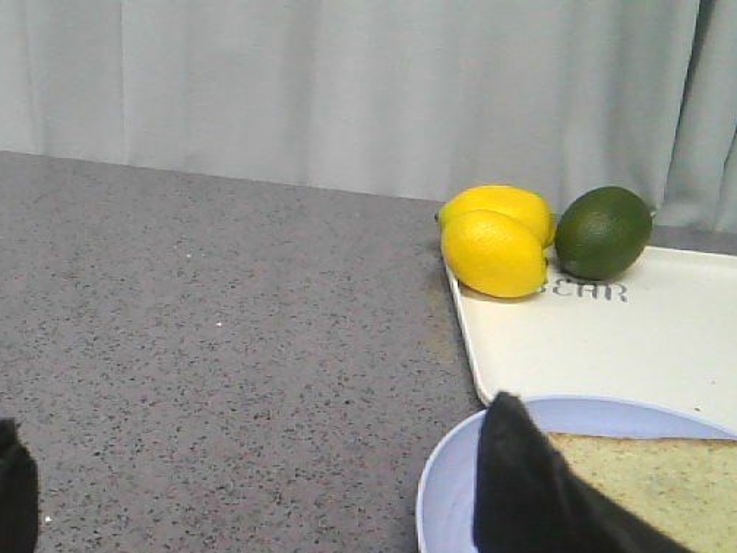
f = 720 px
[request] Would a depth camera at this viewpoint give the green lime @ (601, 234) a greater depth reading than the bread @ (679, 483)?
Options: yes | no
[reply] yes
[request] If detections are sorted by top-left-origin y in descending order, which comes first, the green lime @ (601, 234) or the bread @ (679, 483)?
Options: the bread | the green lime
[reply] the bread
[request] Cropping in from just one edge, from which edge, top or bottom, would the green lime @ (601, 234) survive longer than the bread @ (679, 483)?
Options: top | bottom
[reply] bottom
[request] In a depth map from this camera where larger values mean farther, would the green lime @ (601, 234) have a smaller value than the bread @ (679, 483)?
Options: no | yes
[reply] no
